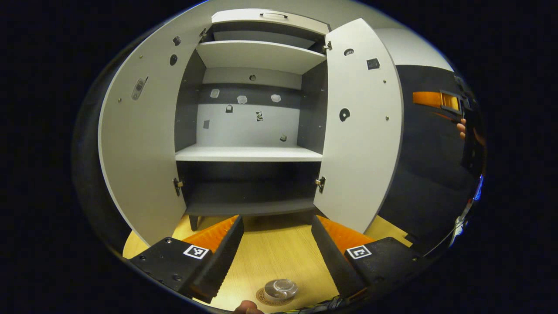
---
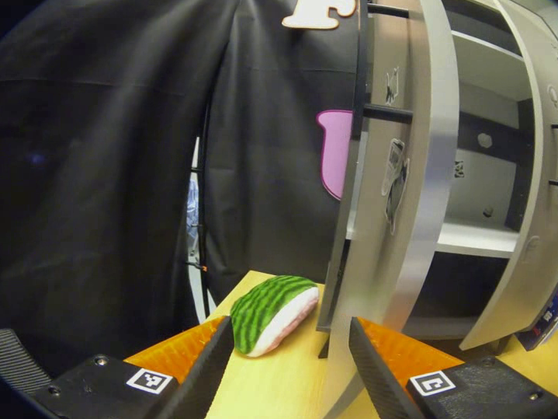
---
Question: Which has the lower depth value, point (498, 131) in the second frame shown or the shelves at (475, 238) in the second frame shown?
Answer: shelves at (475, 238) in the second frame shown

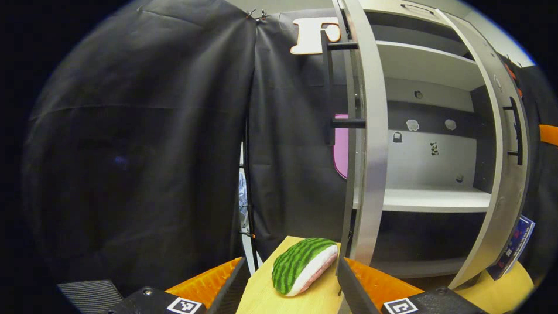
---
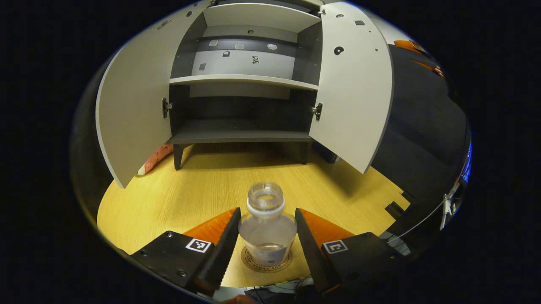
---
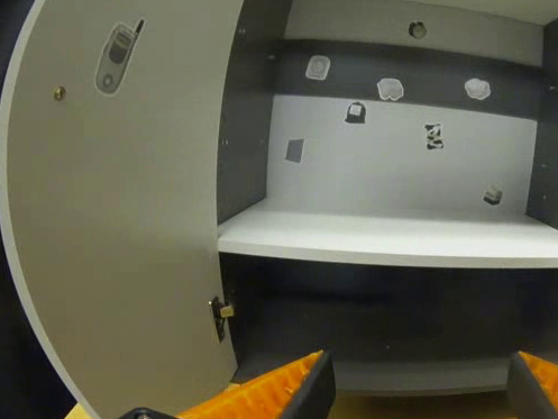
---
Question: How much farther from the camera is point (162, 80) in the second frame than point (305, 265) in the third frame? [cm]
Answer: 6.7

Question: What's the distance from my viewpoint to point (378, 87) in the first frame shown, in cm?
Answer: 20.0

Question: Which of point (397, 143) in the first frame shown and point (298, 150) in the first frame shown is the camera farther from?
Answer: point (298, 150) in the first frame shown

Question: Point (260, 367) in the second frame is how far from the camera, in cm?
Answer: 38.5

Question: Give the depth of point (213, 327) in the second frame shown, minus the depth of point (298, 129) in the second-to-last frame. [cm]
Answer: -33.9

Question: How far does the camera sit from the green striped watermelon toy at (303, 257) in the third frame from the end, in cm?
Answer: 43.4

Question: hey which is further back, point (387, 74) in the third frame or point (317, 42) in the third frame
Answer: point (317, 42) in the third frame

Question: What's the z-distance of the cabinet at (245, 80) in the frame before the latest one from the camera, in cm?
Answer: 30.3

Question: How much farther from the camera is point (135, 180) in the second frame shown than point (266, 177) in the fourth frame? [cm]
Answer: 10.4

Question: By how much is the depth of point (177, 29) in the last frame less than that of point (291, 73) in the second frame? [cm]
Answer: 38.2

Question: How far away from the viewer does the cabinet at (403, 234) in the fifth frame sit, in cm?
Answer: 40.2

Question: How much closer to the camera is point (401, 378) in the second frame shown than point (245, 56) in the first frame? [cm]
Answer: 33.5

